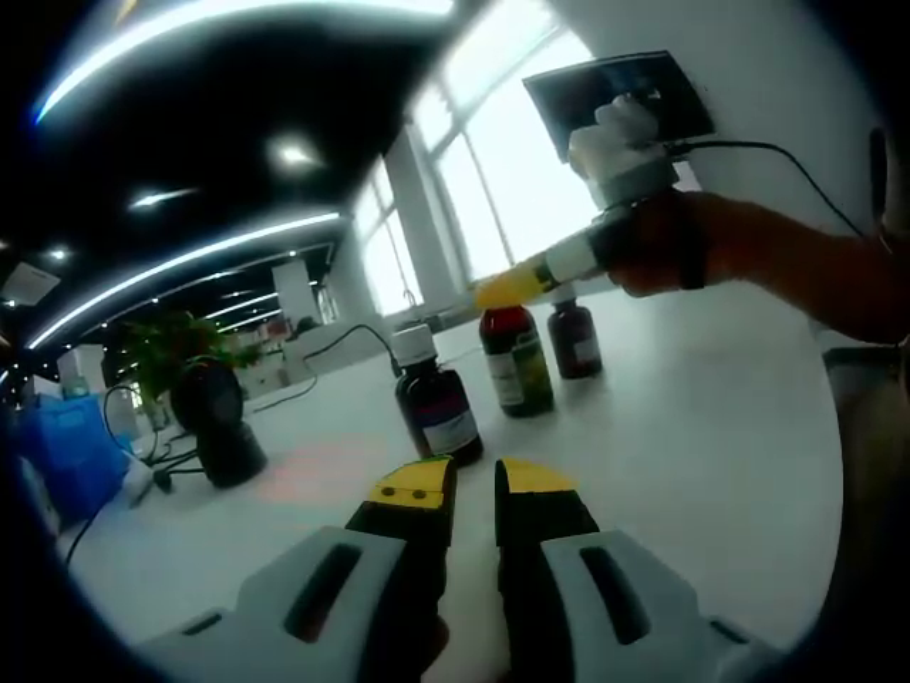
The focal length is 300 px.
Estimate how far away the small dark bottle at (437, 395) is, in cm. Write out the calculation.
True size ≈ 4.3 cm
Edge pixels: (402, 408), (462, 387)
Size in pixels = sqrt((462 - 402)^2 + (408 - 387)^2) = 64 px
Depth = focal length * true size / size in pixels = 300 * 4.3 / 64 = 20.2 cm
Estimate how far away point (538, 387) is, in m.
0.236
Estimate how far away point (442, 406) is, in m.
0.192
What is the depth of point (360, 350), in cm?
122.9
